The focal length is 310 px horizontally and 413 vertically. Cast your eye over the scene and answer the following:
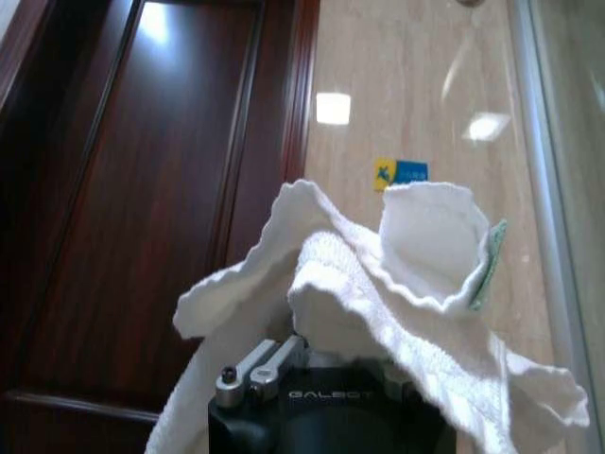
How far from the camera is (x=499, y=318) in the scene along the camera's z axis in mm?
516

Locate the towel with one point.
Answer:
[378, 303]
